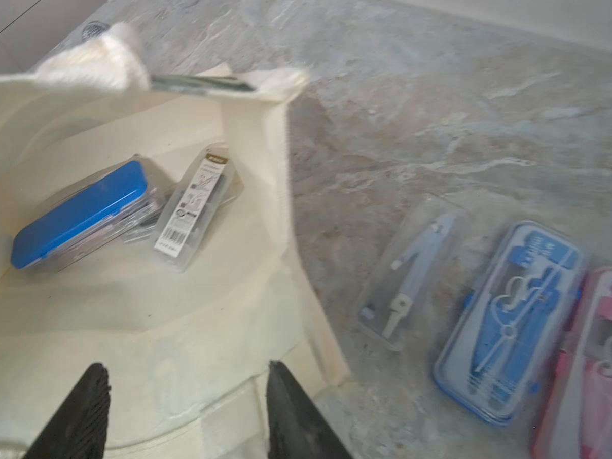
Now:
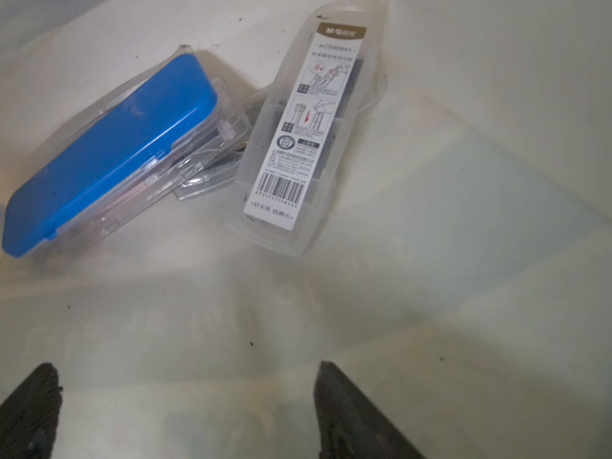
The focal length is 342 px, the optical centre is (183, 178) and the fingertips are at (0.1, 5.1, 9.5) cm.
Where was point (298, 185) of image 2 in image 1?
[183, 235]
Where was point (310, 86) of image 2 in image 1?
[197, 185]
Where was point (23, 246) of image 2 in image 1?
[24, 262]
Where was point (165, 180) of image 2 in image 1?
[115, 228]
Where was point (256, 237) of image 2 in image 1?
[162, 263]
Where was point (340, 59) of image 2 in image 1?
[213, 173]
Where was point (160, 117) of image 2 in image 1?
[116, 193]
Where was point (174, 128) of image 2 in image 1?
[123, 199]
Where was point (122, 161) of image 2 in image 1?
[91, 215]
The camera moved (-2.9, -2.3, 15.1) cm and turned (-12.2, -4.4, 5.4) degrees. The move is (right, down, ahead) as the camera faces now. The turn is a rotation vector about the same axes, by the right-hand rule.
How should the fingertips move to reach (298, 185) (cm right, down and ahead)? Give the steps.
In image 1: (183, 235)
Lens distortion: small
With the camera's turn undone = (183, 235) rotated by (12.2, 4.4, -5.4) degrees = (211, 160)
Parallax in x = 211 - 298 = -87 px
Pixels from centre = 211 - 183 = 28 px
Depth = (focal length * move right - pixels from centre * move ahead) / parallax = (342 * (-2.9) - 28 * 15.1) / (-87) = (-991.8 - 422.8) / (-87) = -1414.6 / (-87) = 16.3 cm
Right of the camera = (x - centre x) * depth / focal length = (298 - 183) * 16.3 / 342 = 5.5 cm
Down from the camera = (y - centre y) * depth / focal length = (185 - 178) * 16.3 / 342 = 0.3 cm
From the fingertips = (right, down, depth) - fingertips = (5.5, 0.3, 16.3) - (0.1, 5.1, 9.5) = (5.4, -4.8, 6.8) cm
If I closed now, would that point be between the fingertips? no
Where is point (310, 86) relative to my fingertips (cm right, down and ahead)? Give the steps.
In image 1: (197, 185)
Lens distortion: small
With the camera's turn undone = (197, 185) rotated by (12.2, 4.4, -5.4) degrees = (221, 109)
Parallax in x = 221 - 310 = -89 px
Pixels from centre = 221 - 183 = 38 px
Depth = (focal length * move right - pixels from centre * move ahead) / parallax = (342 * (-2.9) - 38 * 15.1) / (-89) = (-991.8 - 573.8) / (-89) = -1565.6 / (-89) = 17.6 cm
Right of the camera: about 6.6 cm
Down from the camera: about -4.4 cm
From the fingertips = (right, down, depth) - fingertips = (6.6, -4.4, 17.6) - (0.1, 5.1, 9.5) = (6.5, -9.5, 8.1) cm
If I closed now, would that point be between the fingertips? no
